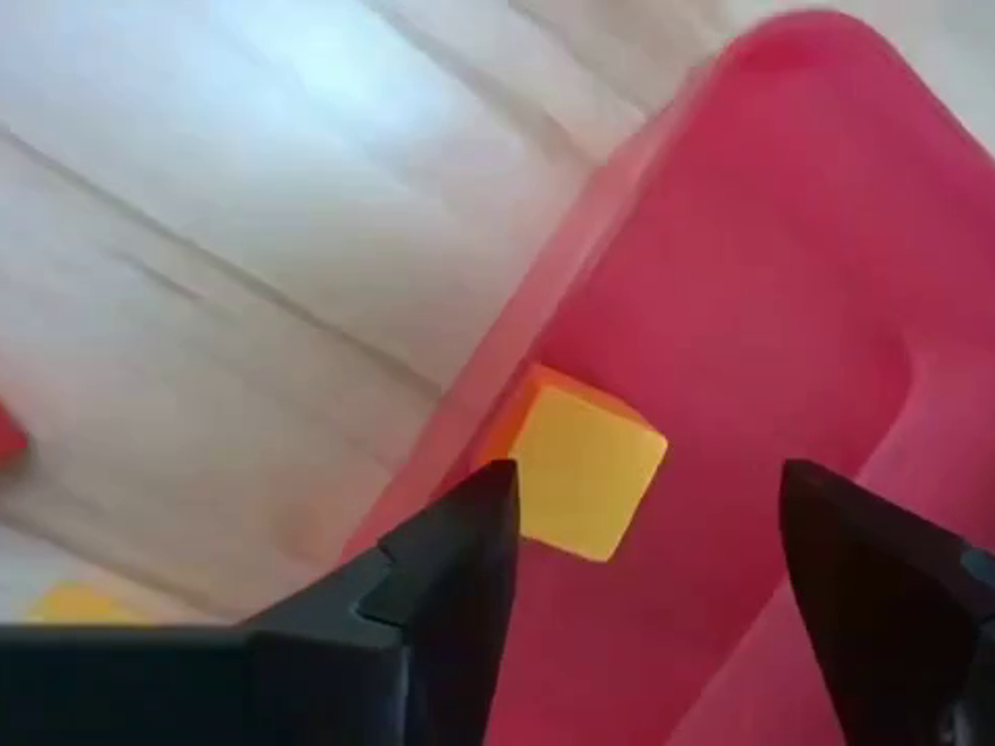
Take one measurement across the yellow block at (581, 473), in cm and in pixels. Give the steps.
Physical size ≈ 3.5 cm
Opposite edges: (489, 425), (639, 504)
Size in the image = √((639 − 489)² + (504 − 425)²) = 170 px
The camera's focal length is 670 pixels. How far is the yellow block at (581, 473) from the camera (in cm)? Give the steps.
Distance = focal length × physical size ÷ size in the image = 670 × 3.5 ÷ 170 = 13.8 cm
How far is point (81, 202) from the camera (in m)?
0.130
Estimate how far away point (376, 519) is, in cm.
15.8
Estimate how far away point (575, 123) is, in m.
0.150
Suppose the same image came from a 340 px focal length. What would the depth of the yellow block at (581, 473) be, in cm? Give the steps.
Distance = focal length × physical size ÷ size in the image = 340 × 3.5 ÷ 170 = 7.0 cm
